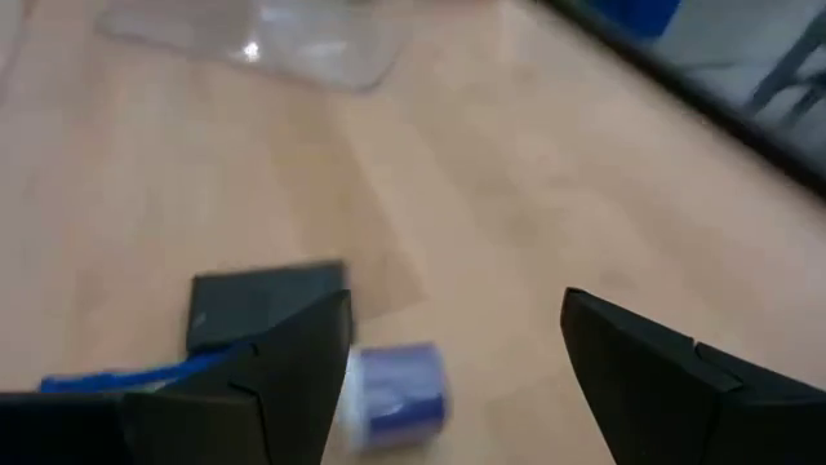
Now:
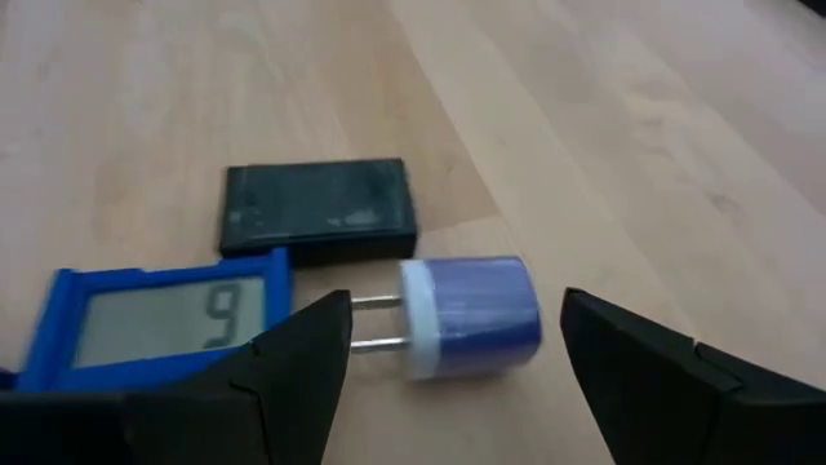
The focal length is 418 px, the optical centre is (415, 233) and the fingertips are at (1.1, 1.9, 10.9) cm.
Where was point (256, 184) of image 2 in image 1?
[218, 290]
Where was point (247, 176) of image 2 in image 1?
[210, 284]
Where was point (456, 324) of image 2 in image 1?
[381, 404]
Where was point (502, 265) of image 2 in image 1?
[418, 353]
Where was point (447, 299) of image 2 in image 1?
[375, 383]
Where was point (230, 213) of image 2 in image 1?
[196, 318]
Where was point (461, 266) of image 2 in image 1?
[387, 355]
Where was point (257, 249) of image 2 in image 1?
[219, 348]
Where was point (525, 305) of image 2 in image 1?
[434, 386]
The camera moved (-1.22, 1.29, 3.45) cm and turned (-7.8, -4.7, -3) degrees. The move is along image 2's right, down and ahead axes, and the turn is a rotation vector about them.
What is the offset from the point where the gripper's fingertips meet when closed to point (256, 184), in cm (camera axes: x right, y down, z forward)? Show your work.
Same point in image 1: (218, 290)
Lens distortion: small
With the camera's turn undone = (218, 290) rotated by (7.8, 4.7, 3) degrees = (259, 223)
Parallax in y = 223 - 184 = 39 px
Pixels from centre = 223 - 233 = -10 px
Depth = (focal length · move down - pixels from centre · move ahead) / parallax = (418 · 1.29 - (-10) · 3.45) / 39 = (539.22 - (-34.5)) / 39 = 573.72 / 39 = 14.7 cm
Right of the camera = (x - centre x) · depth / focal length = (256 - 415) · 14.7 / 418 = -5.6 cm
Down from the camera = (y - centre y) · depth / focal length = (184 - 233) · 14.7 / 418 = -1.7 cm
Offset = (right, down, depth) - fingertips = (-5.6, -1.7, 14.7) - (1.1, 1.9, 10.9) = (-6.7, -3.6, 3.8) cm
Between the fingers? no
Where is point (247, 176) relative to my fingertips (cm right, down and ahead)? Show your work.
Same point in image 1: (210, 284)
Lens distortion: small
With the camera's turn undone = (210, 284) rotated by (7.8, 4.7, 3) degrees = (251, 217)
Parallax in y = 217 - 176 = 41 px
Pixels from centre = 217 - 233 = -16 px
Depth = (focal length · move down - pixels from centre · move ahead) / parallax = (418 · 1.29 - (-16) · 3.45) / 41 = (539.22 - (-55.2)) / 41 = 594.42 / 41 = 14.5 cm
Right of the camera = (x - centre x) · depth / focal length = (247 - 415) · 14.5 / 418 = -5.8 cm
Down from the camera = (y - centre y) · depth / focal length = (176 - 233) · 14.5 / 418 = -2.0 cm
Offset = (right, down, depth) - fingertips = (-5.8, -2.0, 14.5) - (1.1, 1.9, 10.9) = (-6.9, -3.9, 3.6) cm
Between the fingers? no
